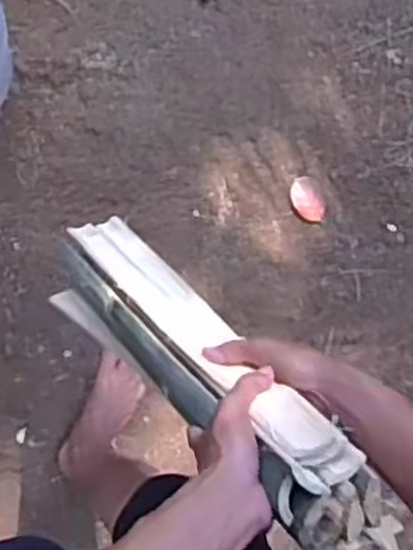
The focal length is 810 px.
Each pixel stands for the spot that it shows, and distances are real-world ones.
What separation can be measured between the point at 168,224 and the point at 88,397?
0.337 meters

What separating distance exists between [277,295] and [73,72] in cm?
53.8

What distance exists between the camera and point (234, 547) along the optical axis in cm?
54.6

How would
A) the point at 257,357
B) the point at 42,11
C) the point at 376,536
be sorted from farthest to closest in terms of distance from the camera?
the point at 42,11
the point at 257,357
the point at 376,536

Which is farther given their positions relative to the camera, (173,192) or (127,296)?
(173,192)

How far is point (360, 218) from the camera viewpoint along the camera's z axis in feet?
4.919

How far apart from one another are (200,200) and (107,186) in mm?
168

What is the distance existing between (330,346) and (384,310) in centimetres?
12.2

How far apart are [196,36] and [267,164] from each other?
262 millimetres

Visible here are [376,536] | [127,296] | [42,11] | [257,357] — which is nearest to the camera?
[376,536]

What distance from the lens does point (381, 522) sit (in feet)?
1.870

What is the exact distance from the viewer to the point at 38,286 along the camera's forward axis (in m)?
1.405

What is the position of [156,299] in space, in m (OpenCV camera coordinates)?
(-0.055, 0.027, 0.889)

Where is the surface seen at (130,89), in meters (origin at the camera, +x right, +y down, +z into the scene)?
(-0.136, -0.330, 1.418)

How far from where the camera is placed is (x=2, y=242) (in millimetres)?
1389

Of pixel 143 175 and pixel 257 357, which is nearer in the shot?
pixel 257 357

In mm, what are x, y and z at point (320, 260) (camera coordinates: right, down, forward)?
(205, -27, 1483)

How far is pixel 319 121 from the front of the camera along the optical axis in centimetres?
147.7

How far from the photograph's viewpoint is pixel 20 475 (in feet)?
4.618

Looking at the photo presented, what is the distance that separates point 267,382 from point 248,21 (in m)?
0.980

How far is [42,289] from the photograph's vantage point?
1.406 metres

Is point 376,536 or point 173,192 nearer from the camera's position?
point 376,536

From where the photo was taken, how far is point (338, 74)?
1.482 m
